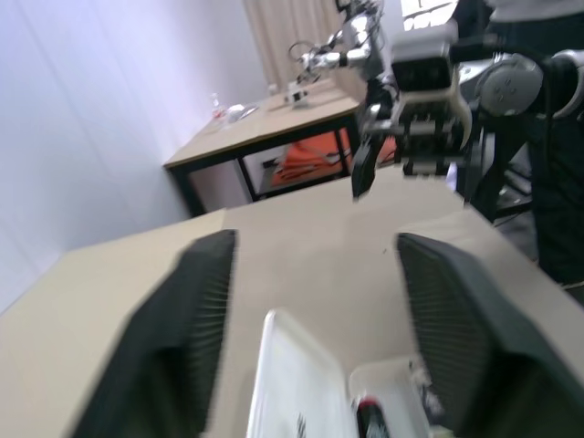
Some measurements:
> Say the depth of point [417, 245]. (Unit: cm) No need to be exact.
In camera coordinates, point [417, 245] has a depth of 9 centimeters.
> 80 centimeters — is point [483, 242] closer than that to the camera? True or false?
true
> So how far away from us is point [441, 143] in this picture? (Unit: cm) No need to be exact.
Judging by eye, point [441, 143] is 31 centimeters from the camera.
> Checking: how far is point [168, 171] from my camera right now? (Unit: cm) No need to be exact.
The distance from the camera to point [168, 171] comes out to 120 centimeters.
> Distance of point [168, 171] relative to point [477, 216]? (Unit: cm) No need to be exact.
A straight line from point [477, 216] to point [168, 171] would be 99 centimeters long.
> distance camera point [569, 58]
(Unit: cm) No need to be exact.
The picture puts point [569, 58] at a depth of 34 centimeters.
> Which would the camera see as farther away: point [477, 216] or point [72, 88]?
Of the pair point [477, 216] and point [72, 88], the one farther out is point [72, 88].
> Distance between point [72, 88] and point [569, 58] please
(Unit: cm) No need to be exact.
In the real scene, point [72, 88] and point [569, 58] are separated by 97 centimeters, point to point.
